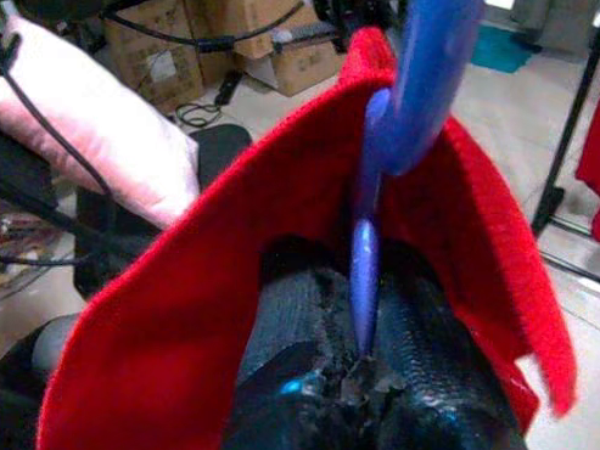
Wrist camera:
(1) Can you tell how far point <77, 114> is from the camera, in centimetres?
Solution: About 77.0cm from the camera.
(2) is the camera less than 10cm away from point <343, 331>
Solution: yes
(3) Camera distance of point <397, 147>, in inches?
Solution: It's about 2.4in away.
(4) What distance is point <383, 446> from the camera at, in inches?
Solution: That's 2.3in.
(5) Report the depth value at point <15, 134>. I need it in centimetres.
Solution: 71.9cm.
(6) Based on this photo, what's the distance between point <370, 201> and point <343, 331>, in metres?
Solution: roughly 0.020m
